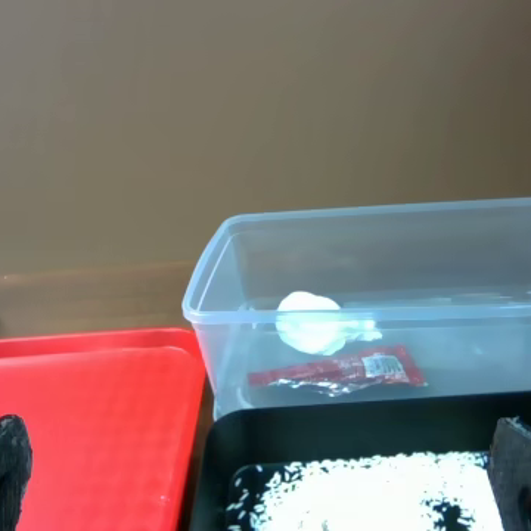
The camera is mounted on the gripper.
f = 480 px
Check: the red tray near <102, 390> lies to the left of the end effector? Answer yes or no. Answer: Yes.
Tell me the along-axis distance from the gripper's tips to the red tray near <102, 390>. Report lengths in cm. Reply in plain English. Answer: The approach depth from the fingertips to the red tray near <102, 390> is about 25.5 cm.
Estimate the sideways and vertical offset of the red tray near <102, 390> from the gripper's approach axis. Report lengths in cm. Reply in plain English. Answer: In the gripper's frame, pointing the fingers straight at the red tray near <102, 390> calls for a shift of 13.6 cm to the left and 19.7 cm down.
